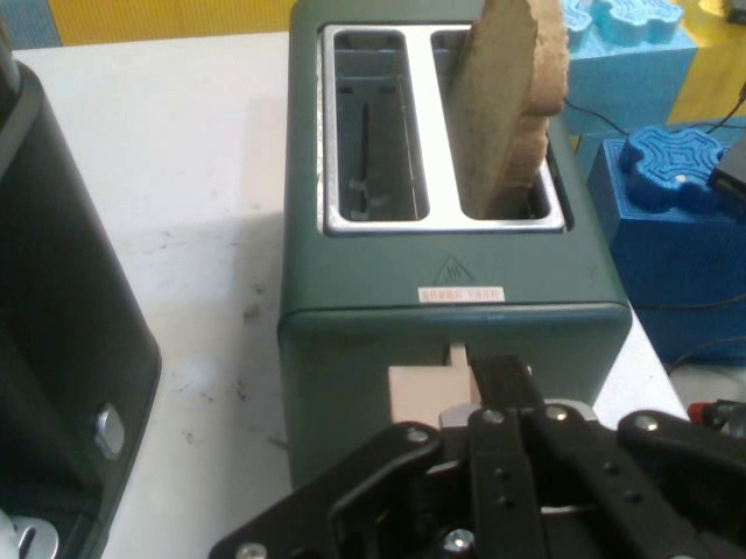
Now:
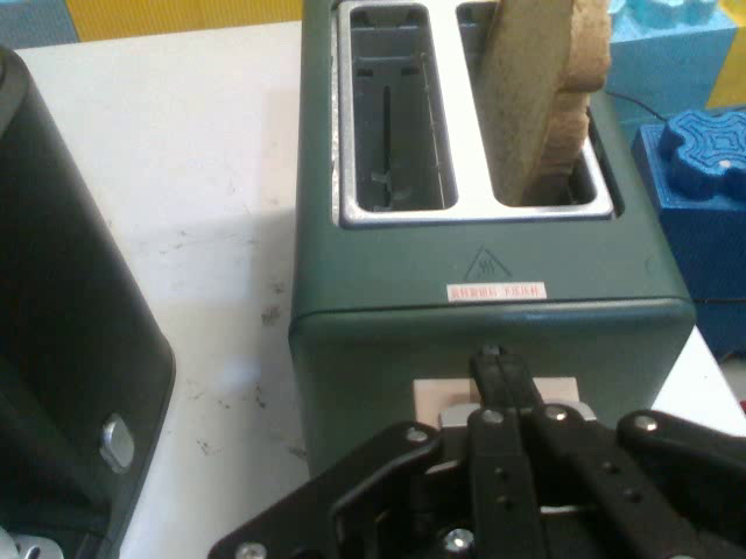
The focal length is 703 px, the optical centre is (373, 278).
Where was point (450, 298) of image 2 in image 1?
[421, 300]
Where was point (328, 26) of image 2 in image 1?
[313, 47]
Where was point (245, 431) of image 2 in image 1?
[227, 422]
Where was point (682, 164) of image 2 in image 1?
[640, 178]
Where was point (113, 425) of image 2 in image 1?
[107, 414]
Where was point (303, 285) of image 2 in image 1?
[291, 286]
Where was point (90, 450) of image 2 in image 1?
[85, 435]
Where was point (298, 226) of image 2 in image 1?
[286, 231]
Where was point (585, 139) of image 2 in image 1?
[543, 158]
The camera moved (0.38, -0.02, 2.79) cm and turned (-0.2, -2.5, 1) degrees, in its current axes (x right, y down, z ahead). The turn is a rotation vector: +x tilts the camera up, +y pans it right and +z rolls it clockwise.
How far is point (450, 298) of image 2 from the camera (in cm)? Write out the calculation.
In image 1: (421, 300)
Lens distortion: small
With the camera's turn undone = (421, 300) rotated by (0.2, 2.5, -1) degrees = (452, 297)
Parallax in x = 452 - 450 = 2 px, too small to triangulate
Estimated depth ~ 21.6 cm
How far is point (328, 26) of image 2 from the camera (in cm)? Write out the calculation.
In image 1: (313, 47)
Lens distortion: small
With the camera's turn undone = (313, 47) rotated by (0.2, 2.5, -1) degrees = (340, 46)
Parallax in y = 46 - 26 = 20 px
Pixels from centre = 46 - 278 = -232 px
Depth = (focal length * move down - pixels from centre * move ahead) / parallax = (703 * (-0.02) - (-232) * 2.79) / 20 = (-14.06 - (-647.28)) / 20 = 633.22 / 20 = 31.7 cm
